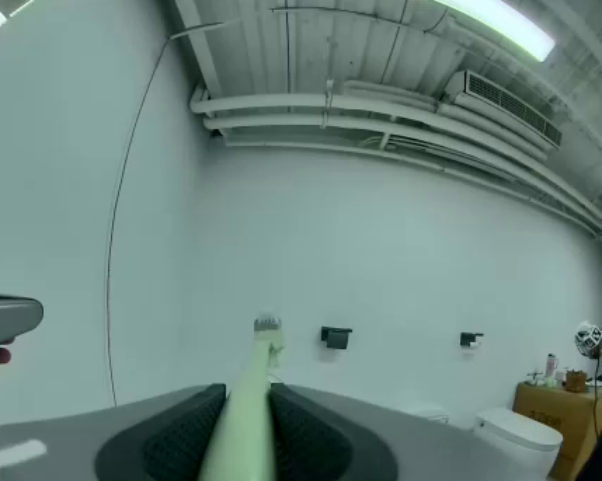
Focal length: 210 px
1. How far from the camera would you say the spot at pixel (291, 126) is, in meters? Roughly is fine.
1.99
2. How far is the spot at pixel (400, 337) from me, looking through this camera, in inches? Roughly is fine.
55
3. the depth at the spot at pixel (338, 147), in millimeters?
1824
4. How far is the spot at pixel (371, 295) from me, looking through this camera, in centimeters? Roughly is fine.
147
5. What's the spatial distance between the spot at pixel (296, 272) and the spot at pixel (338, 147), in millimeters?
1126
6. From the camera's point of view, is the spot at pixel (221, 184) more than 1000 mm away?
Yep.
